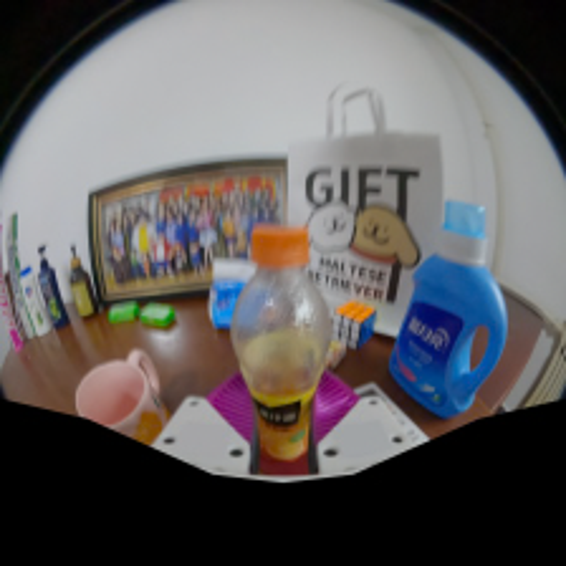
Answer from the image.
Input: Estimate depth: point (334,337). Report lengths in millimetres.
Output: Approximately 356 mm.
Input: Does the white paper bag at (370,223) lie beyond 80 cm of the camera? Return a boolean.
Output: false
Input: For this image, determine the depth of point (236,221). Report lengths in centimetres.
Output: Its depth is about 53.7 cm.
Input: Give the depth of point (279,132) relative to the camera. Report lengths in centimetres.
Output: About 53.4 cm.
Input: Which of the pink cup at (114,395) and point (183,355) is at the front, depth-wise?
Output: The pink cup at (114,395) sits closer.
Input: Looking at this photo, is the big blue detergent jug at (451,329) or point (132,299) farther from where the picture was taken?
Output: Point (132,299), it's more distant.
